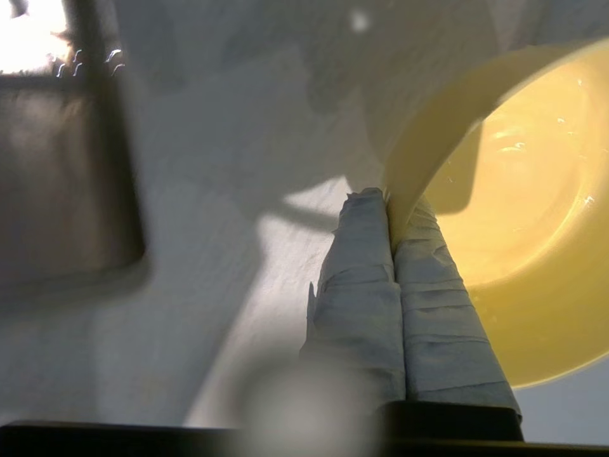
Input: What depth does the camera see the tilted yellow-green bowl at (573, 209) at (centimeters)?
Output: approx. 16.5 cm
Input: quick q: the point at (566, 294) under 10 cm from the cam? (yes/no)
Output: no
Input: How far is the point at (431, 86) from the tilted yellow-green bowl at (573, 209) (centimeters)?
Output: approx. 8.2 cm
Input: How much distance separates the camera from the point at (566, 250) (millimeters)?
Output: approx. 168 mm
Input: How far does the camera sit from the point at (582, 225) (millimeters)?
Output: approx. 165 mm
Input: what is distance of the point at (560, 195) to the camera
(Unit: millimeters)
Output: approx. 164 mm
